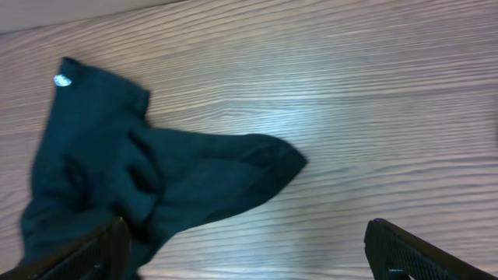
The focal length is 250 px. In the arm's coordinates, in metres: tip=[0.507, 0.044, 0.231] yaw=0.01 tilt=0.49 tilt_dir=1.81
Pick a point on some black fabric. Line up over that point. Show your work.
Black fabric: at (173, 179)
Going straight down, the gripper lands at: (269, 175)
Error right in the image ≈ -0.130 m
Error up in the image ≈ -0.008 m
Image right, in the arm's axes = (cos(yaw), sin(yaw)) = (cos(0.01), sin(0.01)) = (1.000, 0.010)
Image up, in the arm's axes = (-sin(yaw), cos(yaw)) = (-0.010, 1.000)
Move = error right × image right + error up × image up = -0.130 × (1.000, 0.010) + (-0.008) × (-0.010, 1.000) = (-0.130, -0.009) m
New position = tip + move = (0.507, 0.044) + (-0.130, -0.009) = (0.377, 0.035) m
Distance to move = √((-0.130)² + (-0.009)²) = 0.130 m
Lined up before moving (within 0.02 m)? 0.130 ≥ 0.02, so no
